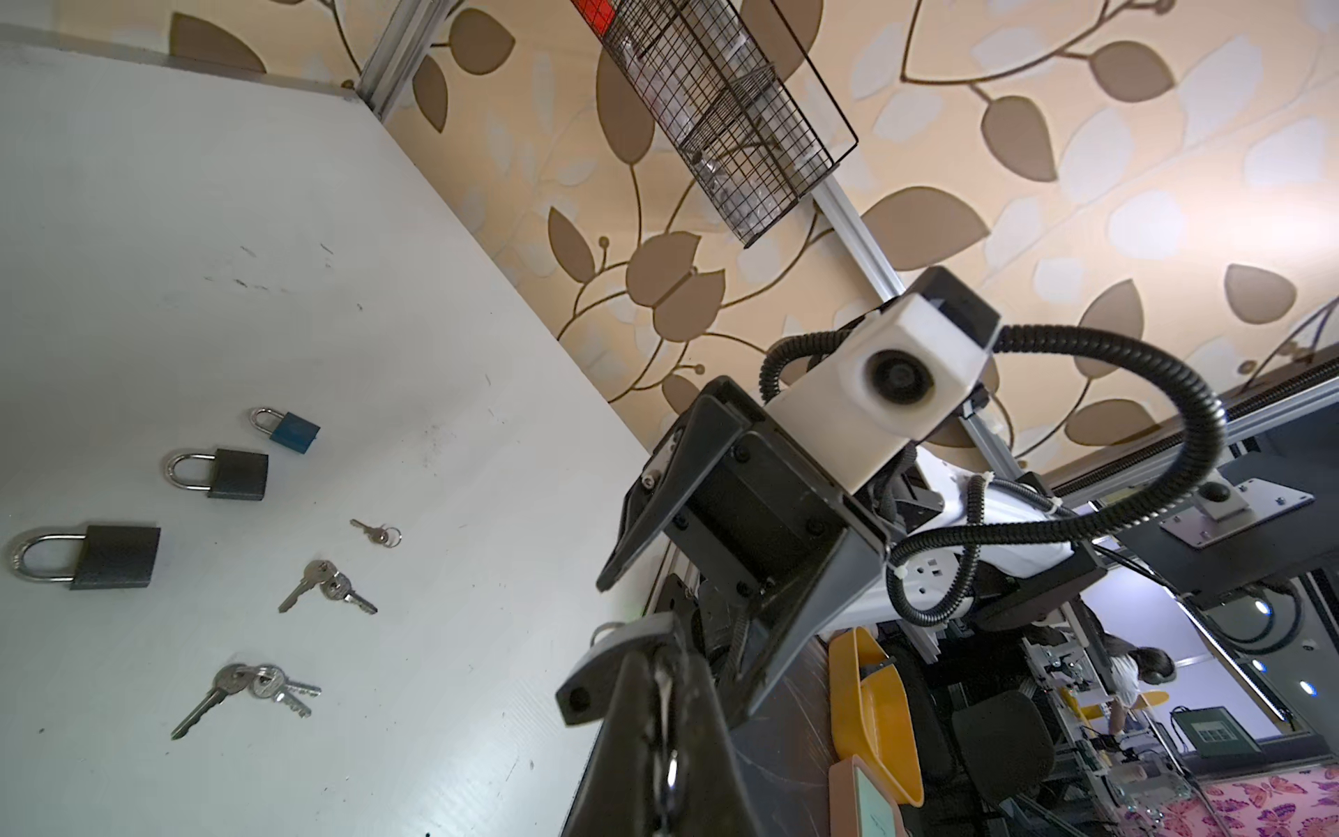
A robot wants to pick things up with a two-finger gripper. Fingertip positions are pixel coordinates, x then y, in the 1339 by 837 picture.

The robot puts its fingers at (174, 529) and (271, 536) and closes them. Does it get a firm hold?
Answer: No

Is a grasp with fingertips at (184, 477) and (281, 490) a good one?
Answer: Yes

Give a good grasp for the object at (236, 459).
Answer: [[185, 472], [282, 483]]

